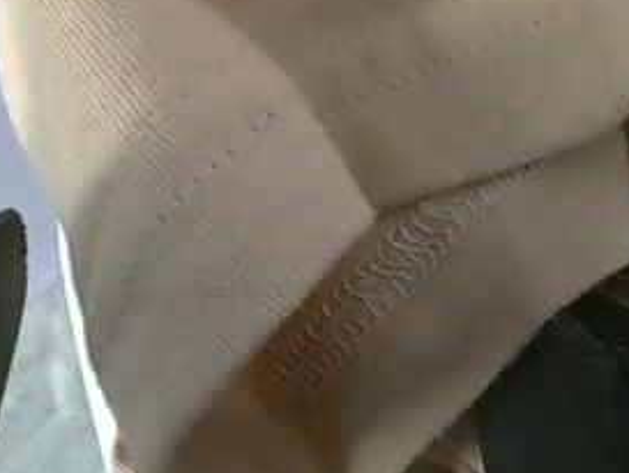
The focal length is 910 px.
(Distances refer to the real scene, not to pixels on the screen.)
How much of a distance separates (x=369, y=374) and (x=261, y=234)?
0.025 metres

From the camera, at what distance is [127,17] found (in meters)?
0.089

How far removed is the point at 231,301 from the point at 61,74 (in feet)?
0.098

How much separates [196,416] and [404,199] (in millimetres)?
33

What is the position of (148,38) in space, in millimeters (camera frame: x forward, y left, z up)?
(90, 17, 20)

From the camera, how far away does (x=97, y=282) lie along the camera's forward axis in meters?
0.101

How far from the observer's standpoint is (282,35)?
97 millimetres

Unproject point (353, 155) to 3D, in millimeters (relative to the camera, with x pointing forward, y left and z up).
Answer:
(97, -4, 9)

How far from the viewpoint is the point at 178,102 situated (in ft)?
0.294

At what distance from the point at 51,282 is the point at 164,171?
220 mm

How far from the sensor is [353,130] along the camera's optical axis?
0.315 feet

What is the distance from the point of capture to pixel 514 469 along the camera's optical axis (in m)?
0.119

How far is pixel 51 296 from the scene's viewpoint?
0.300 metres

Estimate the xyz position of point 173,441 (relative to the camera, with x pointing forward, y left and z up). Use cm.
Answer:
(10.3, 1.6, -2.3)

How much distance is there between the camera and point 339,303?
0.341 ft

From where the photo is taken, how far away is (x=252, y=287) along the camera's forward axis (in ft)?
0.304

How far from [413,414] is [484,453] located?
2.7cm
